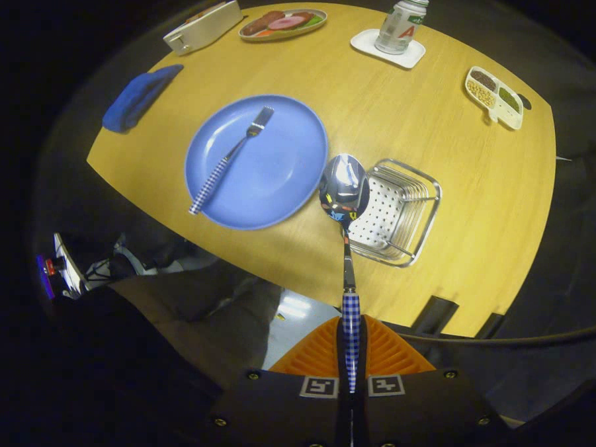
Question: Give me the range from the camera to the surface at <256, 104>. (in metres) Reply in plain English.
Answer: Looking through the camera, the surface at <256, 104> is about 0.278 metres away.

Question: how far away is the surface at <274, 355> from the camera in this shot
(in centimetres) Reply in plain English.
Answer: The surface at <274, 355> is at a depth of 112.3 centimetres.

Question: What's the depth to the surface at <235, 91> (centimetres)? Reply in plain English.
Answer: From where the picture was taken, the surface at <235, 91> is about 30.2 centimetres away.

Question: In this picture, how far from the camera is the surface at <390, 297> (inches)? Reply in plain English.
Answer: The distance from the camera to the surface at <390, 297> is 11.4 inches.

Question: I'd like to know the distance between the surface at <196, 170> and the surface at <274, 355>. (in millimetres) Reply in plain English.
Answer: Going straight from the surface at <196, 170> to the surface at <274, 355> covers 1310 millimetres.

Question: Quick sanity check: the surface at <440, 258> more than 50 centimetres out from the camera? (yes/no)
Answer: no

